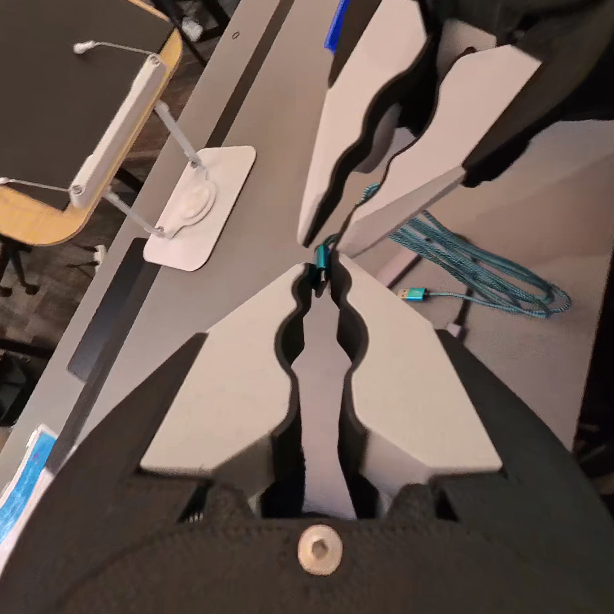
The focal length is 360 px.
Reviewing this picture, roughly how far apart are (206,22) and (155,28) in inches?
112.29

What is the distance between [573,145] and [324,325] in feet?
0.984

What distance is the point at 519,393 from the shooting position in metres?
0.285

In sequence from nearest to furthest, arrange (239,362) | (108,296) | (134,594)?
(134,594)
(239,362)
(108,296)

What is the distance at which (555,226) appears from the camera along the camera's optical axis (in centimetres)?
31.3

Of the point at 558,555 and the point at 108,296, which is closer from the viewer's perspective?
the point at 558,555

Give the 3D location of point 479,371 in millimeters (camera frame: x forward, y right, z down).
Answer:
(81, 40, 15)

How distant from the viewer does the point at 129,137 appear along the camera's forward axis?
45.7 centimetres

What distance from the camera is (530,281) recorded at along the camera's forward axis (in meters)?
0.288

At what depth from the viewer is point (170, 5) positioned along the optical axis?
2.404 metres

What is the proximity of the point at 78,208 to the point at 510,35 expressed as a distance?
46.4cm

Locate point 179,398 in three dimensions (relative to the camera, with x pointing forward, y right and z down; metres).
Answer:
(0.078, -0.027, 0.019)

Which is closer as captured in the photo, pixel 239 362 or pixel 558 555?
pixel 558 555

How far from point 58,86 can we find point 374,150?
18.22 inches

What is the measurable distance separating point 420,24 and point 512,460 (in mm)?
149

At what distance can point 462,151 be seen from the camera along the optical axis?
126mm

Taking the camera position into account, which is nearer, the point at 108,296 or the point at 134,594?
the point at 134,594

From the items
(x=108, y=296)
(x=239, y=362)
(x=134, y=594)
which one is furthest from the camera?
(x=108, y=296)

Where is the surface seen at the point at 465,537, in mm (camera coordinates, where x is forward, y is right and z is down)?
(50, 22, 32)

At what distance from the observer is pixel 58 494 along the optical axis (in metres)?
0.062

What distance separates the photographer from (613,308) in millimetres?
357

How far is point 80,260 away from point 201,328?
2212 mm

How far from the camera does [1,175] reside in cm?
42.2
